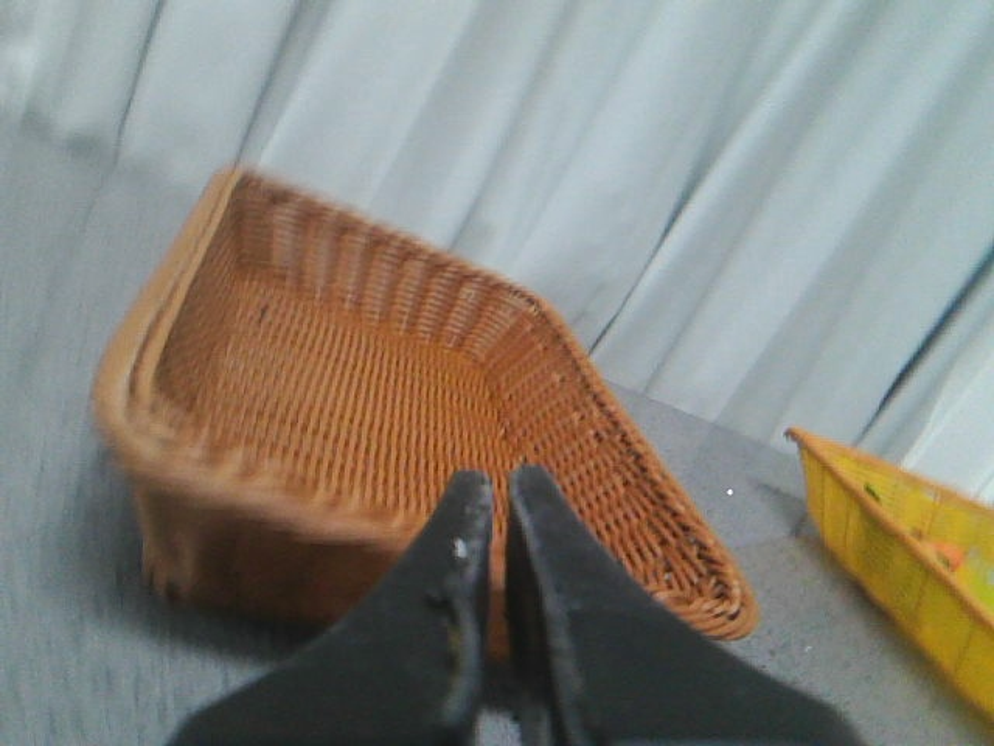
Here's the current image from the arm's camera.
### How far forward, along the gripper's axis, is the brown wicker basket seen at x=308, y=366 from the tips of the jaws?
It's 28.4 centimeters.

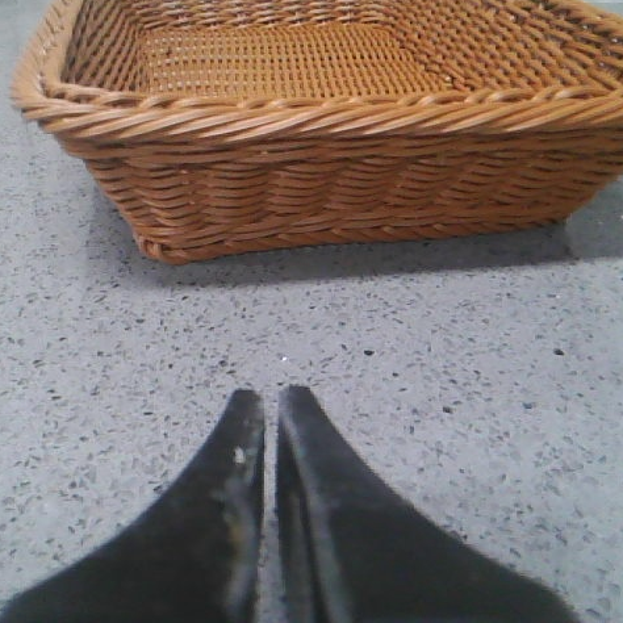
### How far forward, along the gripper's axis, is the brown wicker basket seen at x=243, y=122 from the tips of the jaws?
It's 8.7 centimeters.

